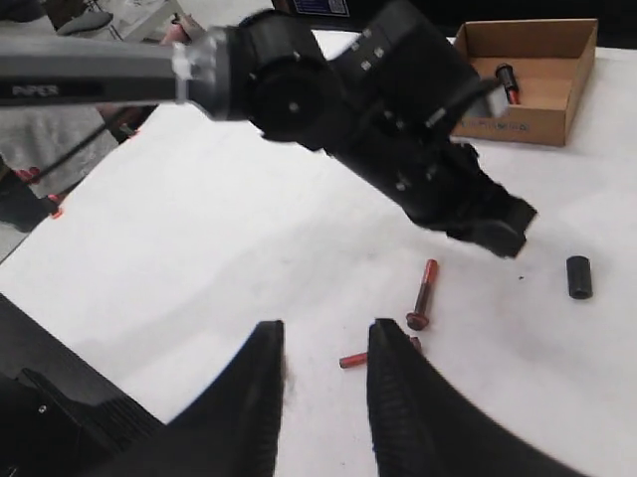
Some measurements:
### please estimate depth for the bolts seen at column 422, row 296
44.5cm.

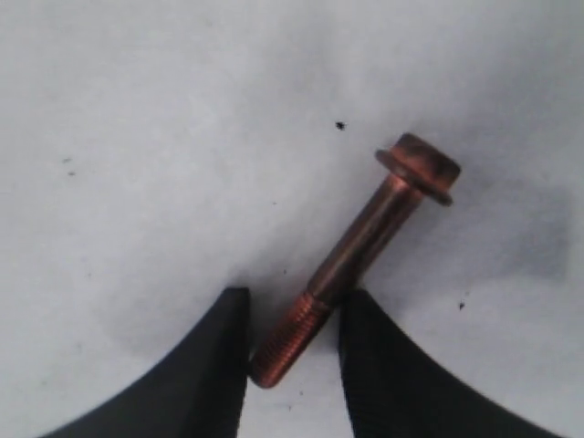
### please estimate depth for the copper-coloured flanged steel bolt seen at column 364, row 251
10.5cm.

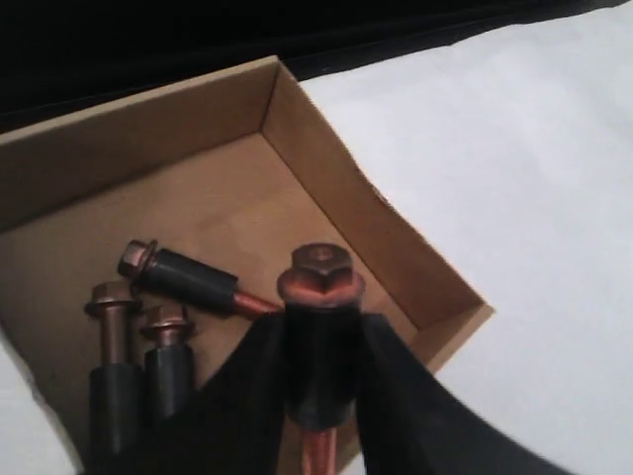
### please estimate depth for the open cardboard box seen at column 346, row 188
22.6cm.

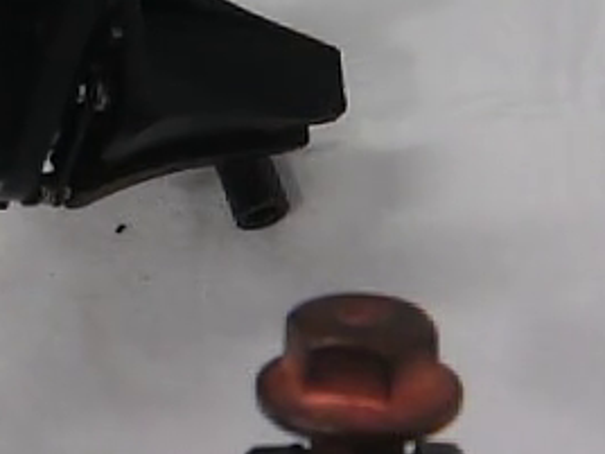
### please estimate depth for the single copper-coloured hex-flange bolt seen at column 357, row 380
10.0cm.

